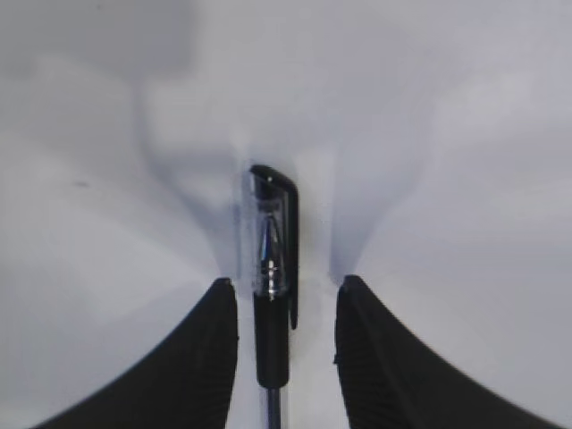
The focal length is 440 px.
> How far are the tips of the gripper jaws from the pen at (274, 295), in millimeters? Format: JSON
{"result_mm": 6}
